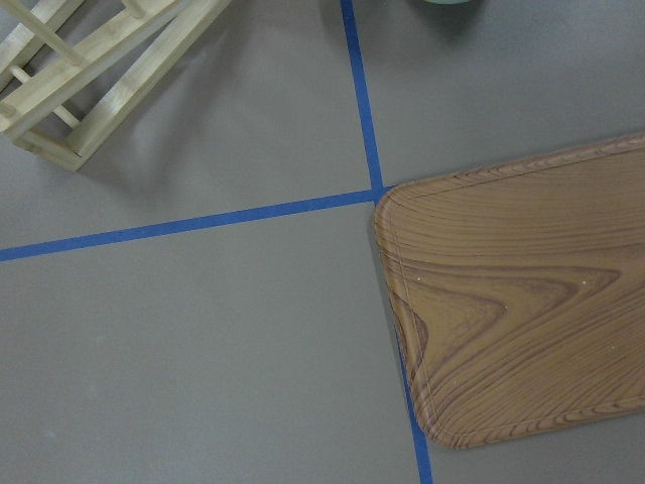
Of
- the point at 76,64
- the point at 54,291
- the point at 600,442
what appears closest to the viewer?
the point at 76,64

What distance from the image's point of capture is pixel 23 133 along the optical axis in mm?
320

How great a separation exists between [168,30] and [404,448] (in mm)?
392

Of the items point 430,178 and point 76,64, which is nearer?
point 76,64

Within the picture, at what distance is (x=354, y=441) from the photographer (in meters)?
0.38

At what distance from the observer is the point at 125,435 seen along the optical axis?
386 mm

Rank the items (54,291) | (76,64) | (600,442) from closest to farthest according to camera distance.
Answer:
(76,64) < (600,442) < (54,291)

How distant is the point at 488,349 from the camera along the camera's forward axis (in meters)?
0.37

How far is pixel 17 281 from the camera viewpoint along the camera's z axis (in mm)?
398

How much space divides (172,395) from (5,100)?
0.818 feet

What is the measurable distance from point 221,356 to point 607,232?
0.33m

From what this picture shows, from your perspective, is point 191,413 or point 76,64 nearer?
point 76,64

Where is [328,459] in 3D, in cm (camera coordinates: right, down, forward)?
(0.4, 17.3, 37.8)

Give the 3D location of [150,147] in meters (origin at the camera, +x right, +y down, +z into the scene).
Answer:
(-0.147, -0.083, 0.401)

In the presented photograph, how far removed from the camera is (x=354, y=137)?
0.40 m

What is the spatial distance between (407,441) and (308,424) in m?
0.08

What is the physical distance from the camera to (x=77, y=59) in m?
0.32

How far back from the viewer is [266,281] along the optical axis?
39.1cm

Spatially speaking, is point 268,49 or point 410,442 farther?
point 268,49

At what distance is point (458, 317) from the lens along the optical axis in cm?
37.1

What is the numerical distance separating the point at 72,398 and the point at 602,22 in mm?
546

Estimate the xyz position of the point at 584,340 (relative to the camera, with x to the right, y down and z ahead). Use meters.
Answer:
(0.204, 0.075, 0.367)

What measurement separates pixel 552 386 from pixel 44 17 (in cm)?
51.8
